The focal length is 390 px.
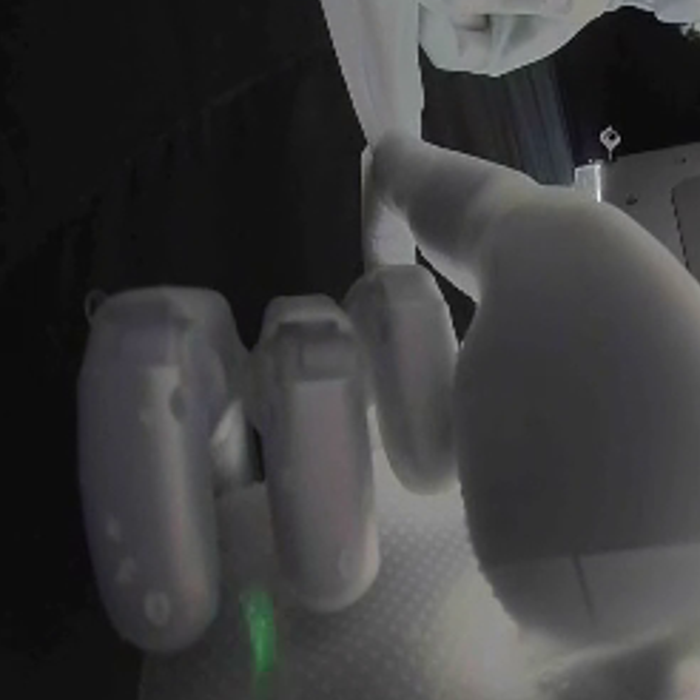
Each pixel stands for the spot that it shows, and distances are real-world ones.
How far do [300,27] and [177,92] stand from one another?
0.867 ft

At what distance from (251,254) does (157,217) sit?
14.4 cm

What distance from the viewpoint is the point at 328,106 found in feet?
2.122

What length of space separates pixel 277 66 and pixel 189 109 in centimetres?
17.6

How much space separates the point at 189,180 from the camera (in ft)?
1.556

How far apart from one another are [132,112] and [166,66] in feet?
0.233

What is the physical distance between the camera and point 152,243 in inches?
17.51

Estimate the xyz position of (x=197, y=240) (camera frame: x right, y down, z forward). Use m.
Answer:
(-0.204, -0.106, 0.489)

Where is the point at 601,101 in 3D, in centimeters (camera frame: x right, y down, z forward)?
(174.6, -141.3, 204.6)

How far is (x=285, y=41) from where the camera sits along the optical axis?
565 millimetres

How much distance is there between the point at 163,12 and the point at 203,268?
278 mm

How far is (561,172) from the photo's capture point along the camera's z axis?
1.991m

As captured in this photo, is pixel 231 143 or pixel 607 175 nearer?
pixel 231 143

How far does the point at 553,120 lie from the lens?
72.57 inches

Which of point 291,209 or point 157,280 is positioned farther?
point 291,209

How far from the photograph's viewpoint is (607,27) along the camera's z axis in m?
1.704

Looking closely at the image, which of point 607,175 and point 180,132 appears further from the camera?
point 607,175

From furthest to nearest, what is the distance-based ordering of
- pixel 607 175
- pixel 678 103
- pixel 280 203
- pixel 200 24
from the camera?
pixel 607 175
pixel 678 103
pixel 280 203
pixel 200 24

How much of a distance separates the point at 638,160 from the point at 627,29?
0.815 metres

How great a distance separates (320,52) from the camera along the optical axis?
620mm

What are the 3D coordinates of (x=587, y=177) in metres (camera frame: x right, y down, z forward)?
(1.711, -0.991, 2.282)

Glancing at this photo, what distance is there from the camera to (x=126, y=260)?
42.3 centimetres

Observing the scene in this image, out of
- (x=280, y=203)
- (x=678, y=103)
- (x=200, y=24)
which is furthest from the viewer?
(x=678, y=103)
